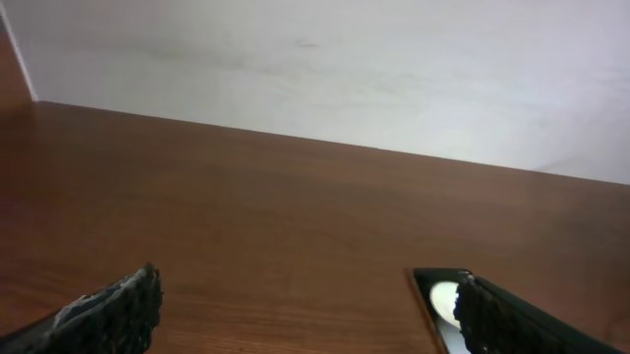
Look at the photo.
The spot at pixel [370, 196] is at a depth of 47.4 centimetres.
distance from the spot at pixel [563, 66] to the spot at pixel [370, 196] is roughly 40.9 centimetres
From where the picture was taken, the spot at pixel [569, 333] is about 6.3 centimetres away.
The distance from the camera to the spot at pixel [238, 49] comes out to 56.0 centimetres.
